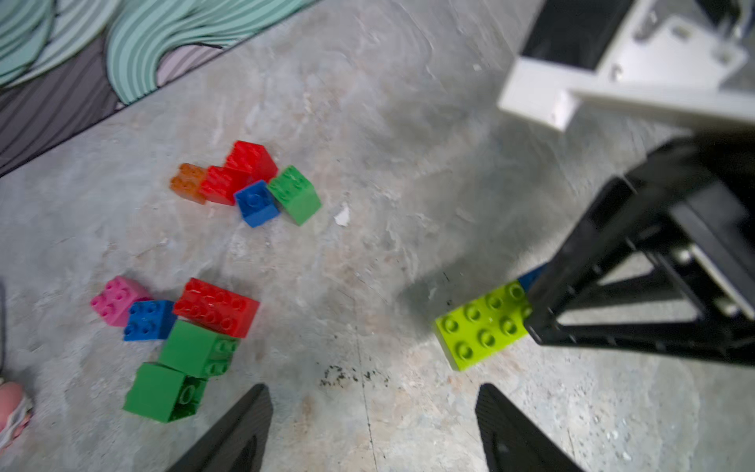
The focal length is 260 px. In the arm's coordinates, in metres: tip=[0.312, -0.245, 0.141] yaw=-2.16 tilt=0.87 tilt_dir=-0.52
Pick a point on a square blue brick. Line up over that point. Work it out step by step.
Square blue brick: at (258, 207)
Going straight down, the gripper lands at: (386, 373)
Gap right in the picture ≈ -0.123 m
Gap up in the picture ≈ 0.140 m
Picture right, in the arm's axes = (cos(yaw), sin(yaw)) = (cos(-2.16), sin(-2.16)) = (-0.556, -0.831)
Picture up, in the arm's axes = (-sin(yaw), cos(yaw)) = (0.831, -0.556)
Move = gap right × picture right + gap up × picture up = -0.123 × (-0.556, -0.831) + 0.140 × (0.831, -0.556) = (0.185, 0.024) m
Goal = tip + move = (0.312, -0.245) + (0.185, 0.024) = (0.497, -0.221) m
Length of the move = √(0.185² + 0.024²) = 0.187 m
Already lined up (within 0.02 m)? 0.187 ≥ 0.02, so no
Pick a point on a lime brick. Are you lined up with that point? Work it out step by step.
Lime brick: at (483, 325)
Going straight down, the gripper lands at: (386, 373)
Gap right in the picture ≈ 0.065 m
Gap up in the picture ≈ 0.028 m
Picture right, in the arm's axes = (cos(yaw), sin(yaw)) = (cos(-2.16), sin(-2.16)) = (-0.556, -0.831)
Picture up, in the arm's axes = (-sin(yaw), cos(yaw)) = (0.831, -0.556)
Move = gap right × picture right + gap up × picture up = 0.065 × (-0.556, -0.831) + 0.028 × (0.831, -0.556) = (-0.013, -0.070) m
Goal = tip + move = (0.312, -0.245) + (-0.013, -0.070) = (0.299, -0.315) m
Length of the move = √((-0.013)² + (-0.070)²) = 0.071 m
Lined up (within 0.02 m)? 0.071 ≥ 0.02, so no
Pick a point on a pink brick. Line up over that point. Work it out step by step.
Pink brick: at (111, 303)
Going straight down, the gripper lands at: (386, 373)
Gap right in the picture ≈ -0.249 m
Gap up in the picture ≈ 0.055 m
Picture right, in the arm's axes = (cos(yaw), sin(yaw)) = (cos(-2.16), sin(-2.16)) = (-0.556, -0.831)
Picture up, in the arm's axes = (-sin(yaw), cos(yaw)) = (0.831, -0.556)
Move = gap right × picture right + gap up × picture up = -0.249 × (-0.556, -0.831) + 0.055 × (0.831, -0.556) = (0.184, 0.176) m
Goal = tip + move = (0.312, -0.245) + (0.184, 0.176) = (0.496, -0.069) m
Length of the move = √(0.184² + 0.176²) = 0.255 m
Already lined up (within 0.02 m)? 0.255 ≥ 0.02, so no
